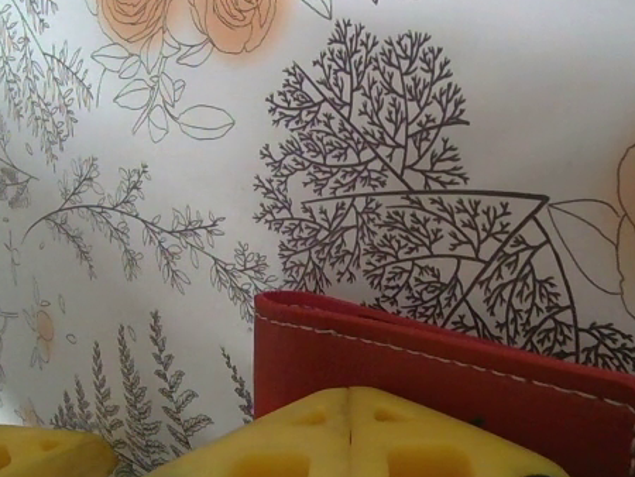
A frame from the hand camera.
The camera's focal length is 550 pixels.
Please tell me whether the spot at 102,476 or the spot at 600,408 is farther from the camera. Reply in plain English.
The spot at 102,476 lies farther out.
For the log: distance between the spot at 250,273 and the spot at 264,206, in millimeters? No need to be exact. Reply in plain English.
Close to 17 mm.
Is it the case that the spot at 85,339 lies farther from the camera than the spot at 188,244?
Yes.
Report the depth value at the spot at 250,273. I need it in millimeters. No need to be exact. Reply in plain English.
It's roughly 129 mm from the lens.
How far is the spot at 138,218 from where the picture was taken, in millimeters? No need to be exact. Reply in plain English.
About 156 mm from the camera.
Checking: how far is the spot at 264,206 from my camera right now, in millimeters? No need to be exact. Reply in plain English.
It's 123 mm away.
